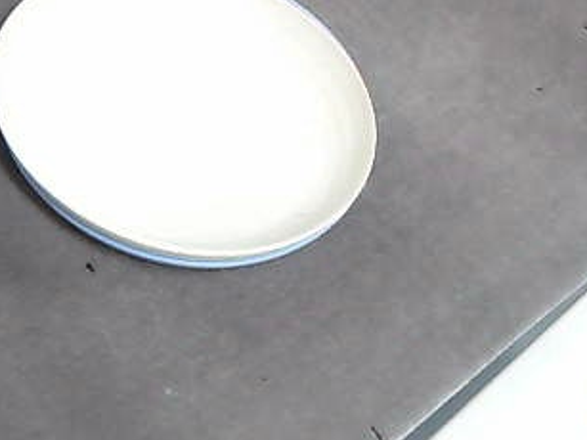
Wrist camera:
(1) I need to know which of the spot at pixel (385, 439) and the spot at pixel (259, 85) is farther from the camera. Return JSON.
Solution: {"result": "spot at pixel (259, 85)"}
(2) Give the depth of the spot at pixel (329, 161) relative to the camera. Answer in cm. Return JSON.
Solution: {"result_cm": 47.5}
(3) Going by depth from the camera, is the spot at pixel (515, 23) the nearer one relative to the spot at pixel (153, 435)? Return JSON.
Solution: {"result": false}
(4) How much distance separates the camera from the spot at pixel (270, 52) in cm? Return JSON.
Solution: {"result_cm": 50.5}
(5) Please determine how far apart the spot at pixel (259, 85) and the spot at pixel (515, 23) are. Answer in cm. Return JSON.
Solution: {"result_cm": 20.4}
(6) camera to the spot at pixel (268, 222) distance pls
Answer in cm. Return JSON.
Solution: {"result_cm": 44.7}
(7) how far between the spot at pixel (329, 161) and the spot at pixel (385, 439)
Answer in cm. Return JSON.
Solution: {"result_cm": 14.9}
